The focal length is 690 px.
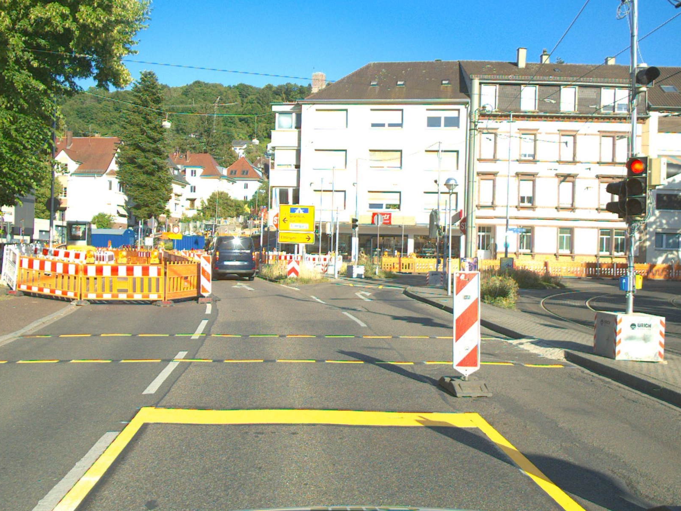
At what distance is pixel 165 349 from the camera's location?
1023 centimetres

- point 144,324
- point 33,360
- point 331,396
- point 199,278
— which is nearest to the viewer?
point 331,396

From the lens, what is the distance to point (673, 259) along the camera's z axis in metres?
51.6

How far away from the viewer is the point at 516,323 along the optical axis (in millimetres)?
14058

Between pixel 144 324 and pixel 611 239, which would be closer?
pixel 144 324

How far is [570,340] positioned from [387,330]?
3.35 m

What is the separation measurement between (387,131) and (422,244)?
9603 mm

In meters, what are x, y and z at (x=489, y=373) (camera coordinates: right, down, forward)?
(1.86, 1.41, 8.62)

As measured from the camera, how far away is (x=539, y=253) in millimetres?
51407

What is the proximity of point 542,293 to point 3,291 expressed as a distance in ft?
63.1

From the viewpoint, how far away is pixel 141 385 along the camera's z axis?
7540 millimetres

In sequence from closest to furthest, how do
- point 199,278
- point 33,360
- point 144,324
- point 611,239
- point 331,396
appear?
point 331,396 < point 33,360 < point 144,324 < point 199,278 < point 611,239

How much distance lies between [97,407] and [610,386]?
571 cm

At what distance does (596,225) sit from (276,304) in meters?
38.7

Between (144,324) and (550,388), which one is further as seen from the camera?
(144,324)

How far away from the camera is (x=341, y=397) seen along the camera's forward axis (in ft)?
23.7

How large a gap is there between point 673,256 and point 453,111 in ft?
63.3

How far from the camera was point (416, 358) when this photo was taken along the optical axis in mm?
9734

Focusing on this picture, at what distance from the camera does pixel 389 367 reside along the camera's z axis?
908cm

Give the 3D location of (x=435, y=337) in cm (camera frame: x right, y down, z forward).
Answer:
(165, 137, 1205)

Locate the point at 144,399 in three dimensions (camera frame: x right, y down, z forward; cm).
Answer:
(-195, 136, 680)

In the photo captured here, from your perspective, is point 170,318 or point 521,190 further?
point 521,190

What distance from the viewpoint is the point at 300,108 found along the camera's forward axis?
176 feet
